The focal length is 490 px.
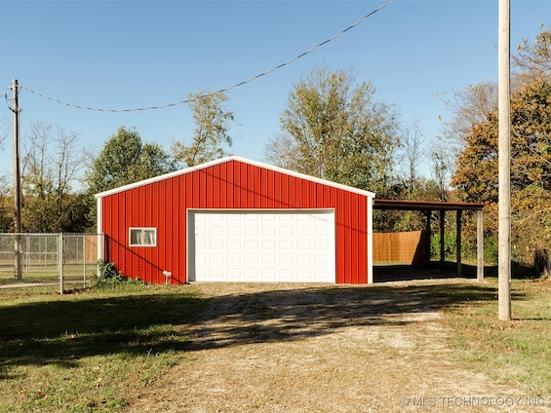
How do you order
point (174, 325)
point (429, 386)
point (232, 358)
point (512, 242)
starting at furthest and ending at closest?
point (512, 242)
point (174, 325)
point (232, 358)
point (429, 386)

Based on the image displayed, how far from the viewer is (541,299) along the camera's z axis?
1373cm

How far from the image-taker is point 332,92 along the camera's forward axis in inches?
1553

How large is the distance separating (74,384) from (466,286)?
13.9 m

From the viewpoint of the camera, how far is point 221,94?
4315 cm

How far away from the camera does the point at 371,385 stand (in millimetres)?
5903

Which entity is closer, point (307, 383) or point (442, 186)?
point (307, 383)

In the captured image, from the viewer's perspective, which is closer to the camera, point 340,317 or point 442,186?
point 340,317

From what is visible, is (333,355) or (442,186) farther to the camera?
(442,186)

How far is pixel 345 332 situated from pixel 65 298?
8.87 meters

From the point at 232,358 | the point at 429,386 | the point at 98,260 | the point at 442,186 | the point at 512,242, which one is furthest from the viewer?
the point at 442,186

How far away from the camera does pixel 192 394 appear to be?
562cm

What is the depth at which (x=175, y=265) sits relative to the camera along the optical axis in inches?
699

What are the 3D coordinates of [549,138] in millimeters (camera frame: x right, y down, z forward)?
(12065, -2987, 22001)

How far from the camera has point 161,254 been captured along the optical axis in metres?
17.8

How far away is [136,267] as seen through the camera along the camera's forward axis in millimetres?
17686

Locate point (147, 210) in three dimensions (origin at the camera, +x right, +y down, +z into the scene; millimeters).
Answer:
(-4662, 159, 17882)

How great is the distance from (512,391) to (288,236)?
12541 millimetres

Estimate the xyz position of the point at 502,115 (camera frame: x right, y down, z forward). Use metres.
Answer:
(4.61, -1.85, 10.12)

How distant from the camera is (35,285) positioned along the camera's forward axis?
1614 cm

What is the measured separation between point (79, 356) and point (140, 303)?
5.83 meters

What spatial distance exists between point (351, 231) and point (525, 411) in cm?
1296

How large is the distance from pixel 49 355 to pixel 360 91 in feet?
118
